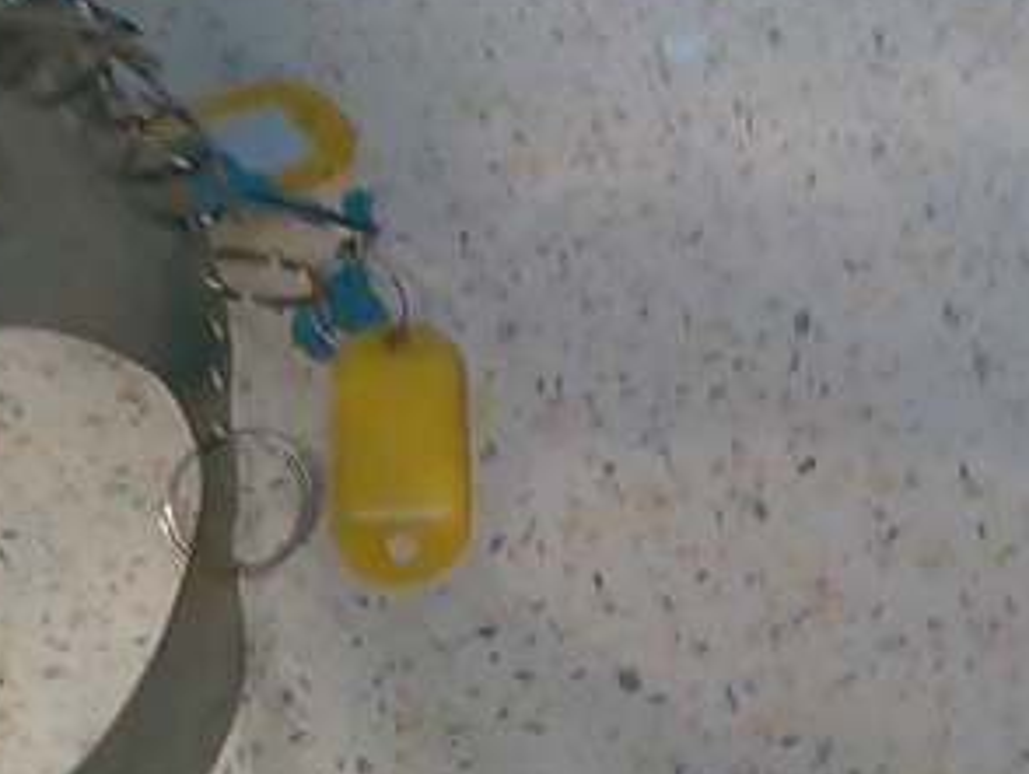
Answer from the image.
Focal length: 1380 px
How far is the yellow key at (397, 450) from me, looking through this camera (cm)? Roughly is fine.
23 cm
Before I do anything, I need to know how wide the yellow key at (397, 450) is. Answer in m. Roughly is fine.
0.02 m
